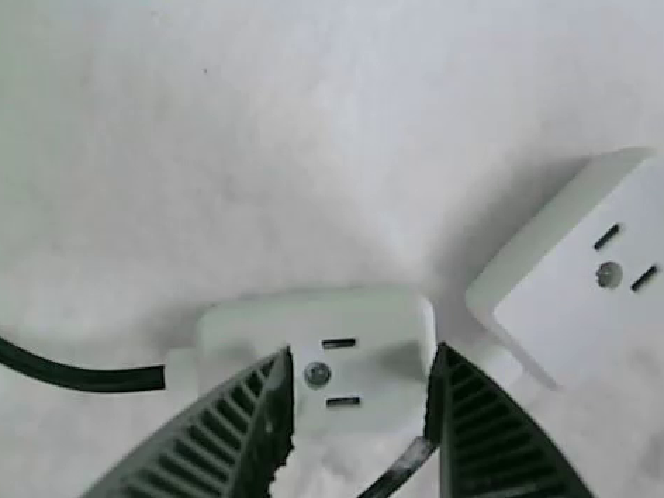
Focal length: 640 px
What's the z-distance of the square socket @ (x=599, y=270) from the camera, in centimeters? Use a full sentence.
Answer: From the lens, the square socket @ (x=599, y=270) is about 13 cm away.
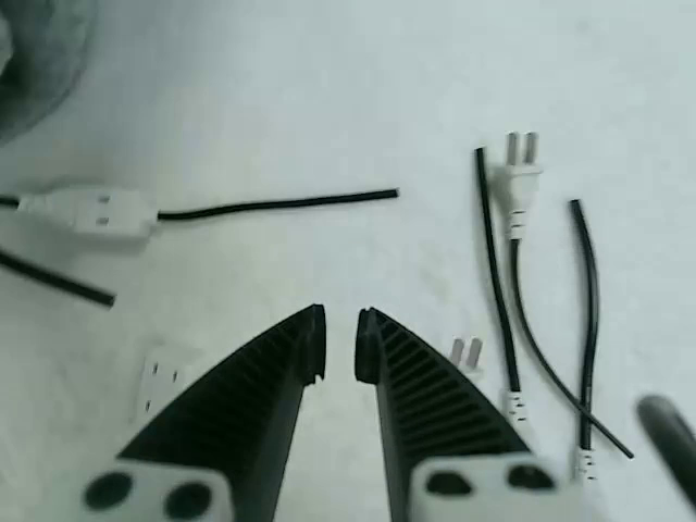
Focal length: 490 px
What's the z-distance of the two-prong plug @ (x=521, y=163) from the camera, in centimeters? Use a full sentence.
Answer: From the lens, the two-prong plug @ (x=521, y=163) is about 26 cm away.
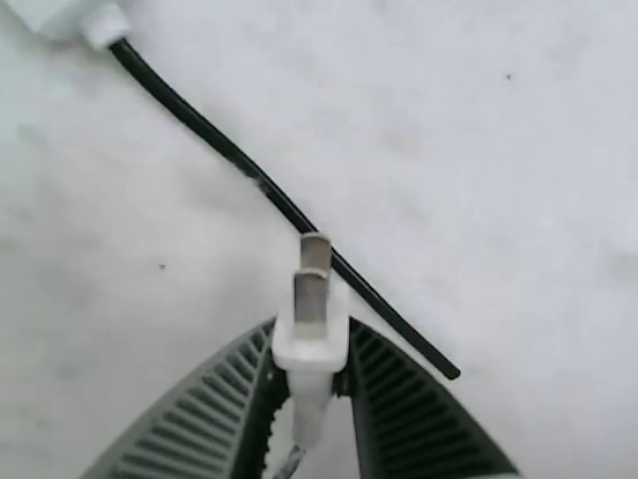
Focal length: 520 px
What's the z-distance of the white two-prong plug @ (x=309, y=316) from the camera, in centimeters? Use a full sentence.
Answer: From the lens, the white two-prong plug @ (x=309, y=316) is about 11 cm away.
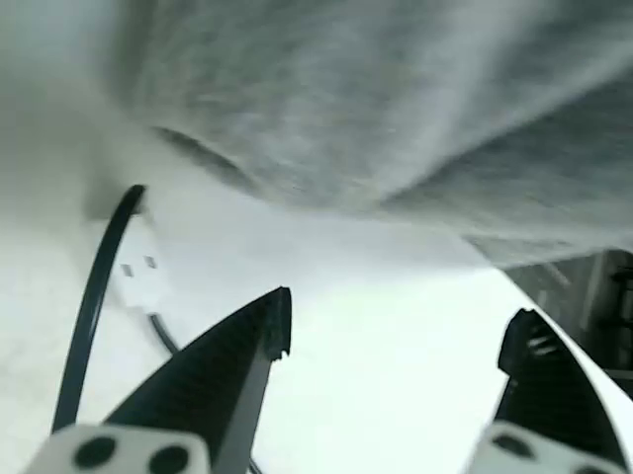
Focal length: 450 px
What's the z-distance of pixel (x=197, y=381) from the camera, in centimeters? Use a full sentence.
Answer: From the lens, pixel (x=197, y=381) is about 9 cm away.
